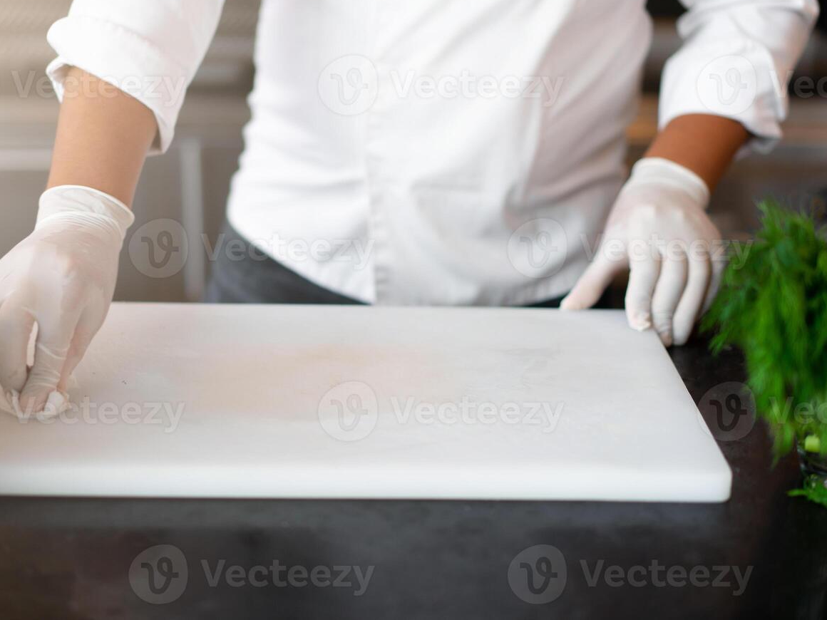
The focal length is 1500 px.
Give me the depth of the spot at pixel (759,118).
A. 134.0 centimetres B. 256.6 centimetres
A. 134.0 centimetres
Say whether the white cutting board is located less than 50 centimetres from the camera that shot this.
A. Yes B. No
B. No
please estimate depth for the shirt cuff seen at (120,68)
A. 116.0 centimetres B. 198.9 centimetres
A. 116.0 centimetres
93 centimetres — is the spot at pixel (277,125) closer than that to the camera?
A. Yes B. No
B. No
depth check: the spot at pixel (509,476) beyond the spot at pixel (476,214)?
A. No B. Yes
A. No
